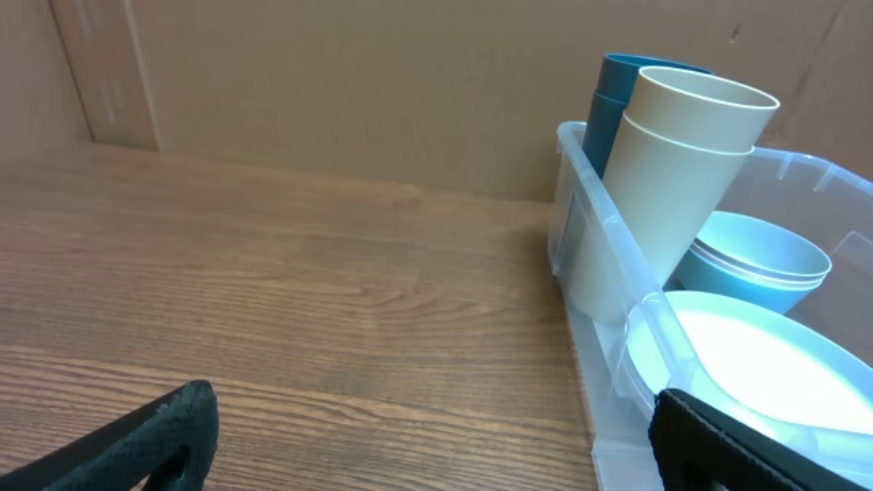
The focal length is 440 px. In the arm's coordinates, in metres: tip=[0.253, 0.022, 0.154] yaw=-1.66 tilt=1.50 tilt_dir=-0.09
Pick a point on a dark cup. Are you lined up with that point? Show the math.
Dark cup: pixel (604, 115)
Going straight down, the gripper lands: below the picture
Gap right in the picture ≈ 0.146 m
Gap up in the picture ≈ 0.328 m
Picture right, in the arm's axes = (cos(yaw), sin(yaw)) = (cos(-1.66), sin(-1.66)) = (-0.089, -0.996)
Picture up, in the arm's axes = (-sin(yaw), cos(yaw)) = (0.996, -0.089)
Move = gap right · picture right + gap up · picture up = 0.146 · (-0.089, -0.996) + 0.328 · (0.996, -0.089) = (0.314, -0.175) m
Goal = tip + move = (0.253, 0.022) + (0.314, -0.175) = (0.567, -0.153) m
Distance to move = √(0.314² + (-0.175)²) = 0.359 m
Lined up (within 0.02 m)? 0.359 ≥ 0.02, so no
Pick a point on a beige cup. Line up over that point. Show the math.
Beige cup: pixel (711, 113)
Going straight down, the gripper lands: below the picture
Gap right in the picture ≈ 0.164 m
Gap up in the picture ≈ 0.208 m
Picture right, in the arm's axes = (cos(yaw), sin(yaw)) = (cos(-1.66), sin(-1.66)) = (-0.089, -0.996)
Picture up, in the arm's axes = (-sin(yaw), cos(yaw)) = (0.996, -0.089)
Move = gap right · picture right + gap up · picture up = 0.164 · (-0.089, -0.996) + 0.208 · (0.996, -0.089) = (0.193, -0.182) m
Goal = tip + move = (0.253, 0.022) + (0.193, -0.182) = (0.446, -0.160) m
Distance to move = √(0.193² + (-0.182)²) = 0.265 m
Lined up to begin with (within 0.02 m)? 0.265 ≥ 0.02, so no
